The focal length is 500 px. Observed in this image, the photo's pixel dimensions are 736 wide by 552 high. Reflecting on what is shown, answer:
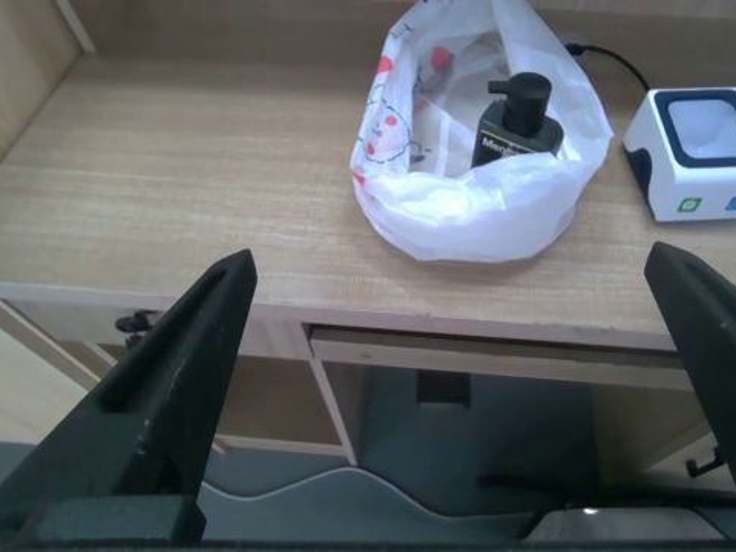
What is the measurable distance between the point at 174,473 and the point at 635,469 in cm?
93.6

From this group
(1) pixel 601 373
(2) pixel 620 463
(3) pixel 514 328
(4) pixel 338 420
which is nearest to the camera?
(3) pixel 514 328

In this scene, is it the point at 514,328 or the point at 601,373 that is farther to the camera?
the point at 601,373

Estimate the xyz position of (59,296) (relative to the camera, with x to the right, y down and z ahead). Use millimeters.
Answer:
(-261, 18, 444)

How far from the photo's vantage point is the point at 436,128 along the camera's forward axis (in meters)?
0.516

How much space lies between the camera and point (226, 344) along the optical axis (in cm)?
11.1

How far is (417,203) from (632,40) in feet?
1.456

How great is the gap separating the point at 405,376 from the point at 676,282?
1.022 m

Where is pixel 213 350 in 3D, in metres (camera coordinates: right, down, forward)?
(-0.031, 0.015, 0.104)

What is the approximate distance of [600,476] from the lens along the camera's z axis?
964mm

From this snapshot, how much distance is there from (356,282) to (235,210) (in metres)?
0.139

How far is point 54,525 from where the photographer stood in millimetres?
65

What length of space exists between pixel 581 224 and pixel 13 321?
58.3 centimetres

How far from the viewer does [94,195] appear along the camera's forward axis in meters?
0.491

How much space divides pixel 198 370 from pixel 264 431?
901mm

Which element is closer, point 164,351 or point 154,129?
point 164,351

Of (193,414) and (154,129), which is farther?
(154,129)

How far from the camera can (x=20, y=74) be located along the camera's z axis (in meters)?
0.543

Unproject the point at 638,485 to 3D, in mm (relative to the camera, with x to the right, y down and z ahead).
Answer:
(491, 380, 874)

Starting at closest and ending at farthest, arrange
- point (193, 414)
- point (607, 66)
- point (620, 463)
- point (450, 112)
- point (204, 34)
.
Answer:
1. point (193, 414)
2. point (450, 112)
3. point (607, 66)
4. point (204, 34)
5. point (620, 463)

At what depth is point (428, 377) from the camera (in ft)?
3.623

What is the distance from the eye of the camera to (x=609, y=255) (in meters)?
0.431

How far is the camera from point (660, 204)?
1.420 ft
